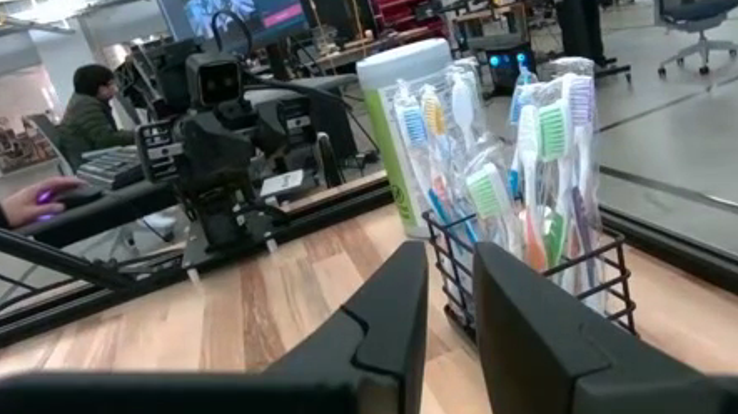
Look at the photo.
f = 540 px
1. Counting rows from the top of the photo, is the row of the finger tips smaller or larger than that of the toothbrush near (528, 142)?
Larger
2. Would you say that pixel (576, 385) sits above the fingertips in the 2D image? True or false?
False
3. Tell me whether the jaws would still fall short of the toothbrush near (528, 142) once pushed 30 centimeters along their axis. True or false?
False
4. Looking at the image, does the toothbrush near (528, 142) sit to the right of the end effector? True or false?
True
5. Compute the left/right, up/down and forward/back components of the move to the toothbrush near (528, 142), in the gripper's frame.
Right 6.3 centimeters, down 3.8 centimeters, forward 19.8 centimeters
